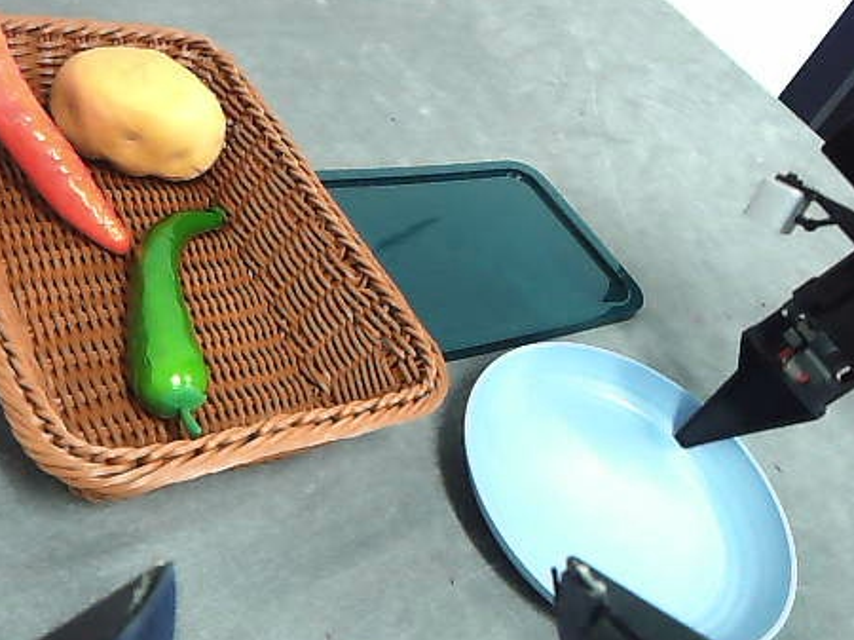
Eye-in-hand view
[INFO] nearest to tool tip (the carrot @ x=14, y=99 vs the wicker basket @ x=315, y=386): wicker basket
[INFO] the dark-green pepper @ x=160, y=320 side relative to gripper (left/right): left
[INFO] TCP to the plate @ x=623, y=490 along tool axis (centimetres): 33
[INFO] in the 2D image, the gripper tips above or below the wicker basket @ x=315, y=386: below
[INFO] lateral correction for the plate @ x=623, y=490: right
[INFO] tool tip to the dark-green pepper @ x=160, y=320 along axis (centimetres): 26
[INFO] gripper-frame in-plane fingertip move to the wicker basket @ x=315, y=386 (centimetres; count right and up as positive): [-3, -7]
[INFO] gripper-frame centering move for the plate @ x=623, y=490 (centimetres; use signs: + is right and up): [14, -14]
